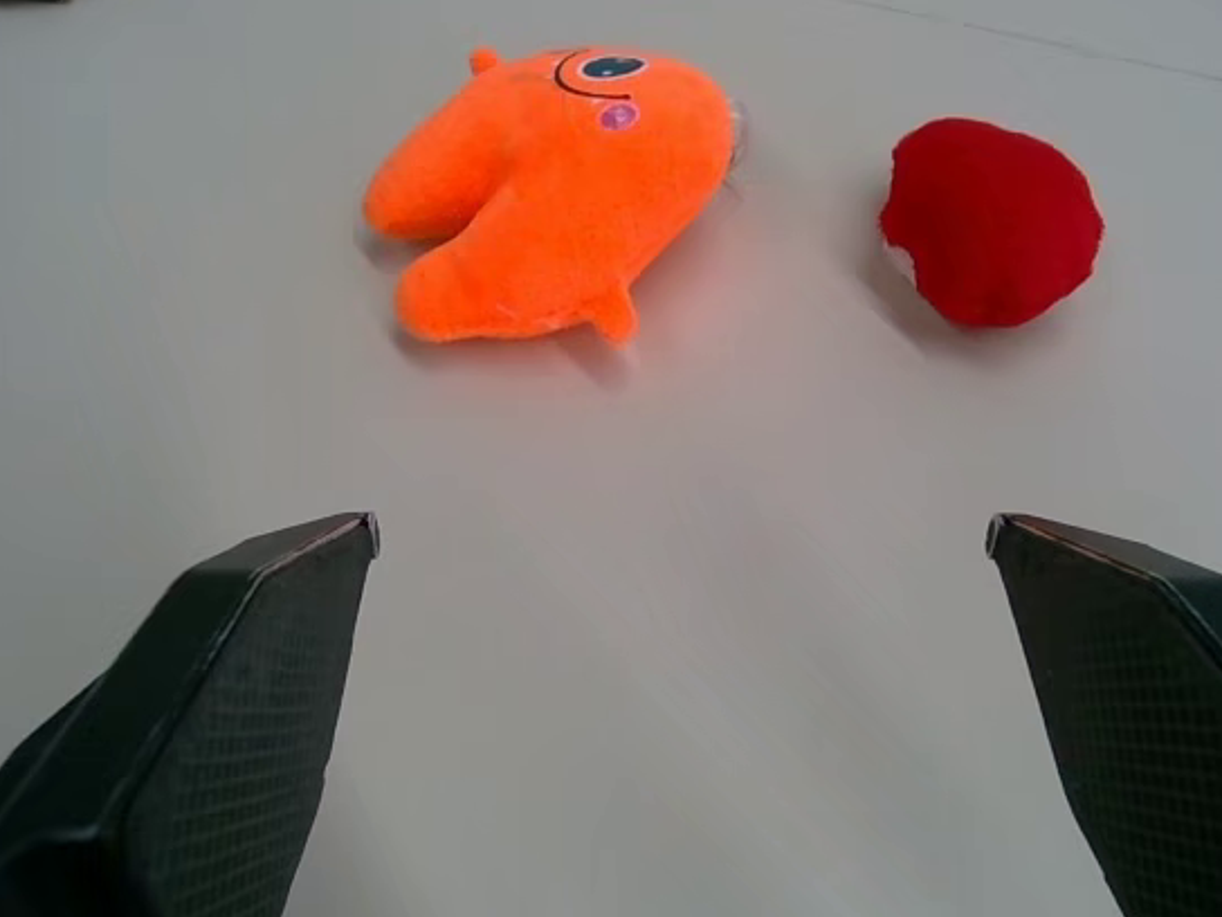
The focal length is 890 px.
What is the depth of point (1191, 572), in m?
0.07
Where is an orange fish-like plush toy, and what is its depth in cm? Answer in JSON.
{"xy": [567, 162], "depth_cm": 25.4}
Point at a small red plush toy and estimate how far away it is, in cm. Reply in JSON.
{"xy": [991, 212], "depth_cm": 24.7}
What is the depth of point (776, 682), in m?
0.20
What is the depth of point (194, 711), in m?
0.06
